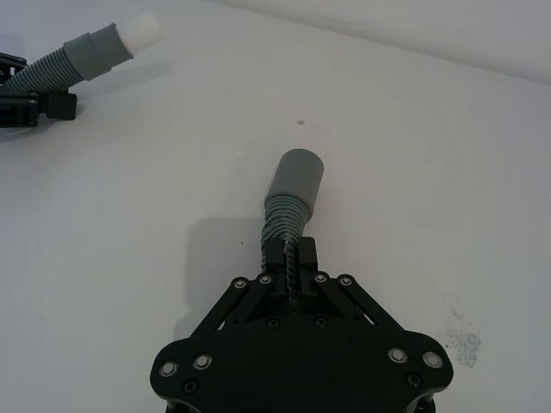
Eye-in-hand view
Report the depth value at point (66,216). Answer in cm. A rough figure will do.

about 23 cm

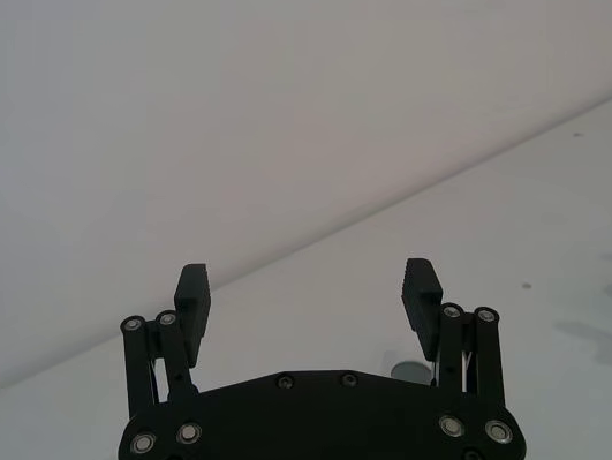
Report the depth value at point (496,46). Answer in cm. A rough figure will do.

about 54 cm

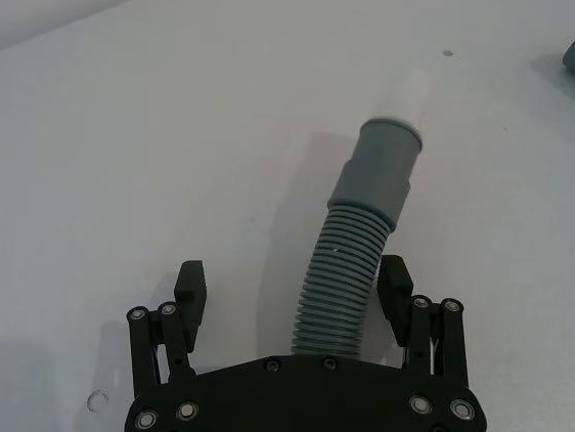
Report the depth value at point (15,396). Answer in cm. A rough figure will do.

about 15 cm

